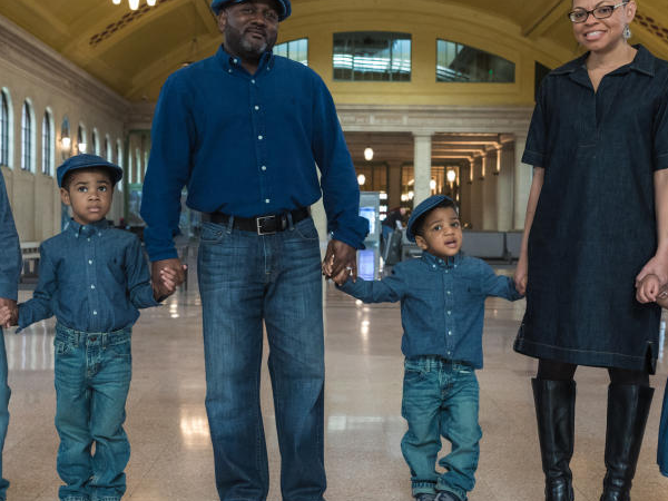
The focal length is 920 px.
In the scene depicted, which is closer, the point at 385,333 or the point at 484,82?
the point at 385,333

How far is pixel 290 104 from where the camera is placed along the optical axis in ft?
10.8

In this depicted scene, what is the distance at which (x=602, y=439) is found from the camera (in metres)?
4.68

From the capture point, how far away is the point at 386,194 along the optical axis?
51829 mm

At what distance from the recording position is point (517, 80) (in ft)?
121

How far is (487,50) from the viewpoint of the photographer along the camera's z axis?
122 feet

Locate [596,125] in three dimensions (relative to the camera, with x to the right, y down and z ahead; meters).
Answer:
(0.89, -0.42, 3.15)

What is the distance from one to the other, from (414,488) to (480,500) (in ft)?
1.07

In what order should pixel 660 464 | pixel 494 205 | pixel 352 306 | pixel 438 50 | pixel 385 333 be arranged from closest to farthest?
pixel 660 464 < pixel 385 333 < pixel 352 306 < pixel 438 50 < pixel 494 205

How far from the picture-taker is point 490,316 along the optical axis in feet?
37.3

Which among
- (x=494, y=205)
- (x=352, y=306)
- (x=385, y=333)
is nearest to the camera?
(x=385, y=333)

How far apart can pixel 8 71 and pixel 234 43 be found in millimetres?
22799

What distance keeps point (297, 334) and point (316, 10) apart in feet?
112

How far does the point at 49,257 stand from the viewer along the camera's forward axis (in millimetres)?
3325

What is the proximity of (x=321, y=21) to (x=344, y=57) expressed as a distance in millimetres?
1746

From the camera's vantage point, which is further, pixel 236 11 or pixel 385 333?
pixel 385 333

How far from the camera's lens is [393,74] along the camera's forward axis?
3740 cm

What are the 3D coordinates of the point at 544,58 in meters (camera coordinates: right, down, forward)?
(8.36, -7.61, 36.87)

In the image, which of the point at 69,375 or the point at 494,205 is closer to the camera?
the point at 69,375

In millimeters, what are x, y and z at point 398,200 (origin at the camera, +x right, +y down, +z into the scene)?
(3558, -2756, 51339)

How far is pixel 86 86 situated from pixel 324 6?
1015 centimetres

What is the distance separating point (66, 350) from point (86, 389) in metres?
0.16

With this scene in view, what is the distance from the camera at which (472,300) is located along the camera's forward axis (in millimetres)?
3521
